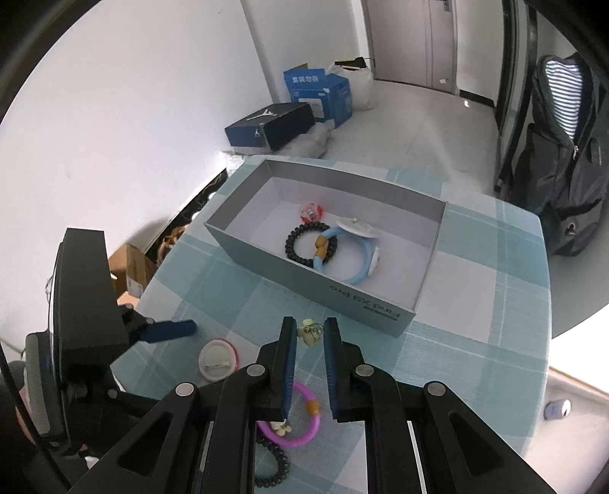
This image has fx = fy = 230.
measured depth of point x=344, y=402: 66 mm
farther of point x=270, y=368 and point x=248, y=222: point x=248, y=222
nearer item, point x=313, y=409 vs point x=378, y=113: point x=313, y=409
spatial distance point x=313, y=409 to point x=159, y=289: 221 mm
point x=159, y=289 depth: 240 mm
